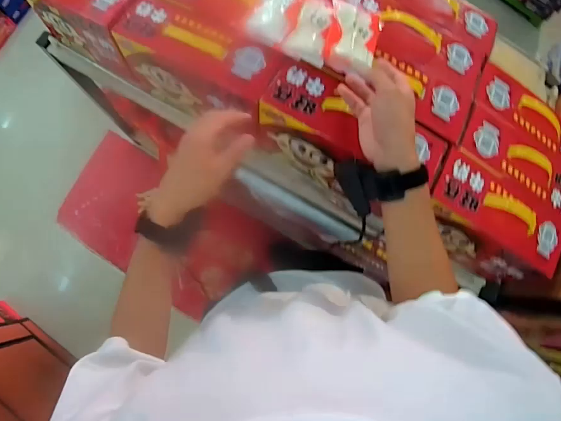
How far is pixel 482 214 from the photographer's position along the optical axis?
0.53 m

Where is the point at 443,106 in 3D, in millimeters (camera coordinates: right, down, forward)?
(252, -151, 542)

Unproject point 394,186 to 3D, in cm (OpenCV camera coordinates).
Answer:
(12.6, -2.4, 41.7)

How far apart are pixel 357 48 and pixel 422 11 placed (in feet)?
0.60

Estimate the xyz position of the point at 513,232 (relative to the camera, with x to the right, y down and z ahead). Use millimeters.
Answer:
(359, 43, 522)

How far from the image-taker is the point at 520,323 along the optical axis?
785 mm

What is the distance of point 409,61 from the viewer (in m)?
0.55

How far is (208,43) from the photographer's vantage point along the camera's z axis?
536 mm

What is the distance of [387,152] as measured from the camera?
419 millimetres

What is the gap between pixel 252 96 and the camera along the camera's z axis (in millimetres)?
536

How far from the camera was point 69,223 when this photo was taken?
1546mm

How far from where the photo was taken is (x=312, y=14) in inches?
20.19

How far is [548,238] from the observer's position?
52.7 cm
